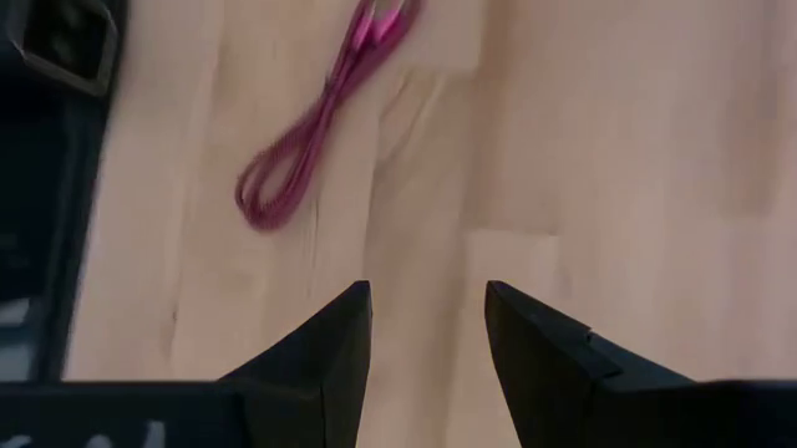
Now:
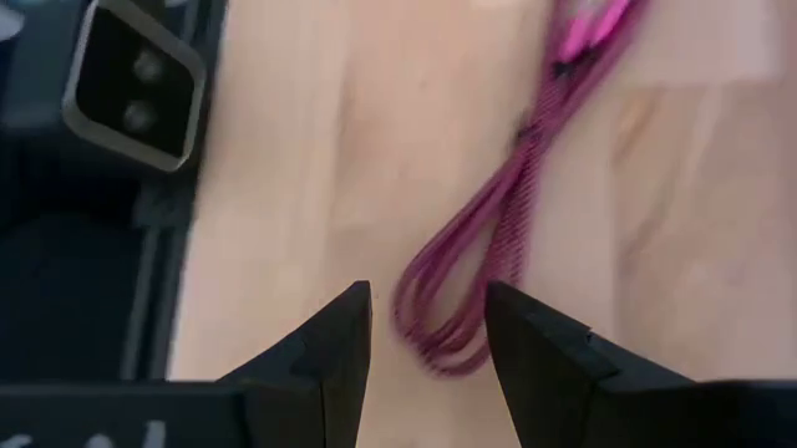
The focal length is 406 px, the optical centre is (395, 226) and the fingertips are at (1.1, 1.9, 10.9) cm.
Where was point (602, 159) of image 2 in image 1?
[375, 110]
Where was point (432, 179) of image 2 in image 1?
[275, 109]
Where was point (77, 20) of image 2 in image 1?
out of view
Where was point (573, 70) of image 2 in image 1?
[360, 53]
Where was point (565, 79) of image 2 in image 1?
[351, 60]
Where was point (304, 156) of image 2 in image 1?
[189, 93]
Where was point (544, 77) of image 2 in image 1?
[341, 56]
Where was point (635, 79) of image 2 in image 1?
[405, 59]
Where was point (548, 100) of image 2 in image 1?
[341, 72]
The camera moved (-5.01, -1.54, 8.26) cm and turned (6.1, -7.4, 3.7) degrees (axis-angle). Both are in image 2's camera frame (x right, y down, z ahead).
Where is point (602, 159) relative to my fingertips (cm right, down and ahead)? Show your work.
In image 1: (375, 110)
Lens distortion: small
Corrected for the turn = (375, 110) rotated by (-6.1, 7.4, -3.7) degrees = (421, 155)
Shift in x = 421 − 602 = -181 px
Pixels from centre = 421 − 395 = 26 px
Depth = (focal length × move right − pixels from centre × move ahead) ÷ shift = (406 × (-5.01) − 26 × 8.26) ÷ (-181) = (-2034.06 − 214.76) ÷ (-181) = -2248.82 ÷ (-181) = 12.4 cm
Right of the camera = (x − centre x) × depth ÷ focal length = (602 − 395) × 12.4 ÷ 406 = 6.3 cm
Down from the camera = (y − centre y) × depth ÷ focal length = (159 − 226) × 12.4 ÷ 406 = -2.0 cm
From the fingertips = (right, down, depth) − fingertips = (6.3, -2.0, 12.4) − (1.1, 1.9, 10.9) = (5.2, -3.9, 1.5) cm
Would closing now pinch that exact spot? no
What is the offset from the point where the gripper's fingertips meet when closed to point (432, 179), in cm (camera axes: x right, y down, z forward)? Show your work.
In image 1: (275, 109)
Lens distortion: small
Corrected for the turn = (275, 109) rotated by (-6.1, 7.4, -3.7) degrees = (327, 163)
Shift in x = 327 − 432 = -105 px
Pixels from centre = 327 − 395 = -68 px
Depth = (focal length × move right − pixels from centre × move ahead) ÷ shift = (406 × (-5.01) − (-68) × 8.26) ÷ (-105) = (-2034.06 − (-561.68)) ÷ (-105) = -1472.38 ÷ (-105) = 14.0 cm
Right of the camera = (x − centre x) × depth ÷ focal length = (432 − 395) × 14.0 ÷ 406 = 1.3 cm
Down from the camera = (y − centre y) × depth ÷ focal length = (179 − 226) × 14.0 ÷ 406 = -1.6 cm
From the fingertips = (right, down, depth) − fingertips = (1.3, -1.6, 14.0) − (1.1, 1.9, 10.9) = (0.2, -3.5, 3.1) cm
Would closing now pinch that exact spot? no
